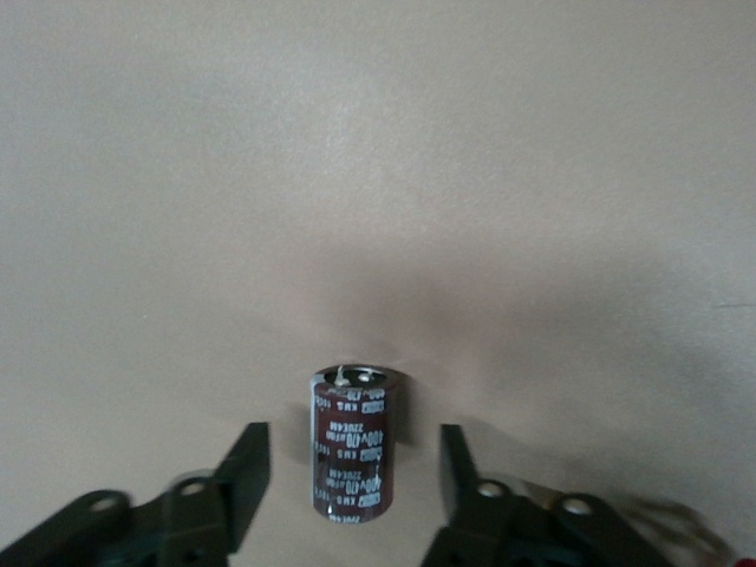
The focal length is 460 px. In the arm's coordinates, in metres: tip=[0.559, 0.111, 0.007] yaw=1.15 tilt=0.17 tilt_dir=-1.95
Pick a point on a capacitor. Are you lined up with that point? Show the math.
Capacitor: at (352, 425)
Where the gripper would land: (353, 461)
Error right in the image: about 0.005 m
Error up in the image: about 0.022 m
Image right, in the arm's axes = (cos(yaw), sin(yaw)) = (cos(1.15), sin(1.15)) = (0.408, 0.913)
Image up, in the arm's axes = (-sin(yaw), cos(yaw)) = (-0.913, 0.408)
Move = error right * image right + error up * image up = 0.005 * (0.408, 0.913) + 0.022 * (-0.913, 0.408) = (-0.018, 0.014) m
Goal = tip + move = (0.559, 0.111) + (-0.018, 0.014) = (0.541, 0.125) m
Distance to move = sqrt((-0.018)^2 + 0.014^2) = 0.023 m
Lined up (within 0.02 m)? 0.023 >= 0.02, so no
